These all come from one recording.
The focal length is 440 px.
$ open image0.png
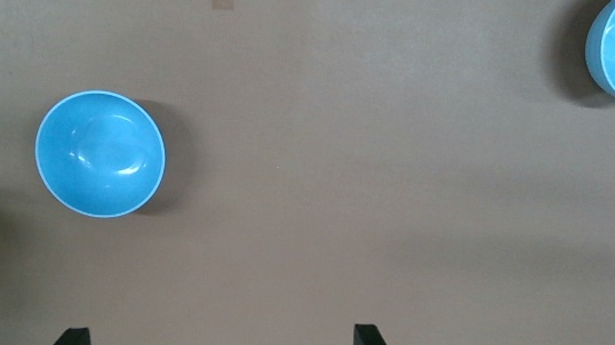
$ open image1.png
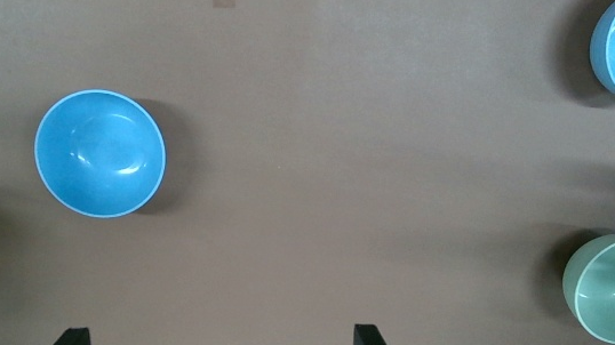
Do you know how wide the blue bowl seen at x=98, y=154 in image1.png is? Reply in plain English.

Around 13.4 cm across.

